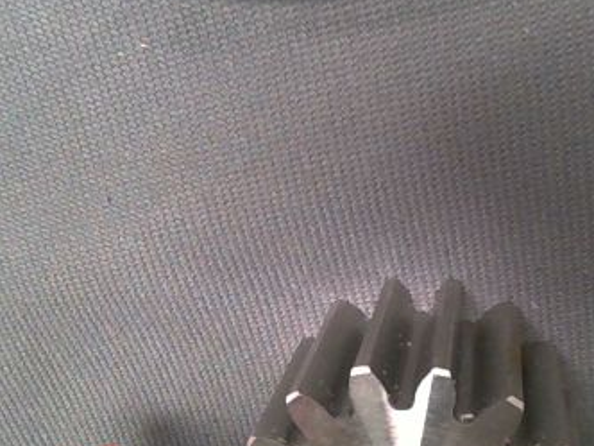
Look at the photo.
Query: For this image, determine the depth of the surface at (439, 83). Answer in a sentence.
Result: It's about 8.5 cm away.
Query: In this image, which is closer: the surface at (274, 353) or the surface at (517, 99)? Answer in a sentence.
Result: The nearer one is the surface at (517, 99).
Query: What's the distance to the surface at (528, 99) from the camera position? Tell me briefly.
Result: About 8.3 cm.
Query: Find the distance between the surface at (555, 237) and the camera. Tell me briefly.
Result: Around 8.7 cm.
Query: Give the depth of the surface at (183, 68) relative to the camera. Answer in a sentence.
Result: The surface at (183, 68) sits about 9.3 cm away.
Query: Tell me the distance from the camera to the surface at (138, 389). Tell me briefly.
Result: Somewhere near 11.2 cm.
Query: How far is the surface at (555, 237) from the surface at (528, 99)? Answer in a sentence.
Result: They're about 1.8 cm apart.
